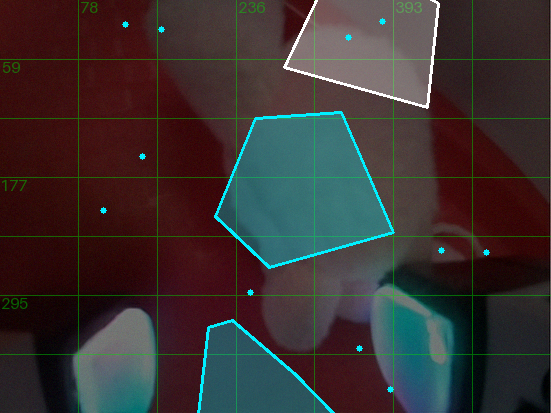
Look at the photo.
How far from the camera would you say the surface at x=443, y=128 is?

0.090m

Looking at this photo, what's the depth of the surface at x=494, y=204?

0.095m

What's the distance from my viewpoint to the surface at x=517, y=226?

0.097m

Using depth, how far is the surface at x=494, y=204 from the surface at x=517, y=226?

0.014m

